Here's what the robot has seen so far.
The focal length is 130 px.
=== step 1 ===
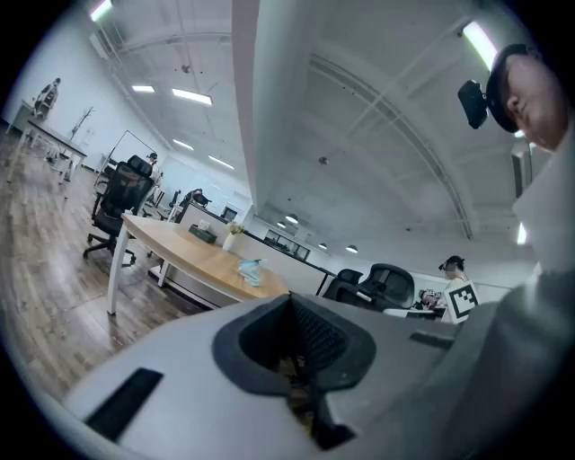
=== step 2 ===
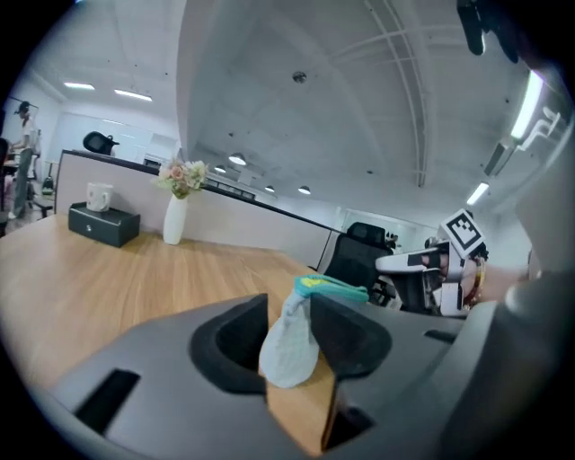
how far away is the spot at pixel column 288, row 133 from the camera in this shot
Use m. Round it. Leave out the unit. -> 3.6
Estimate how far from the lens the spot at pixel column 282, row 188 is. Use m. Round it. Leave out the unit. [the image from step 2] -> 7.2
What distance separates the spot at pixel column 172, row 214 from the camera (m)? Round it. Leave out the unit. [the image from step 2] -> 0.4
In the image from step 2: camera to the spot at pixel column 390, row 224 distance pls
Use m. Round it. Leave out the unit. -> 4.2
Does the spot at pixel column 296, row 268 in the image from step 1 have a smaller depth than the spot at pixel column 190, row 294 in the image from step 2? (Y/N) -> N
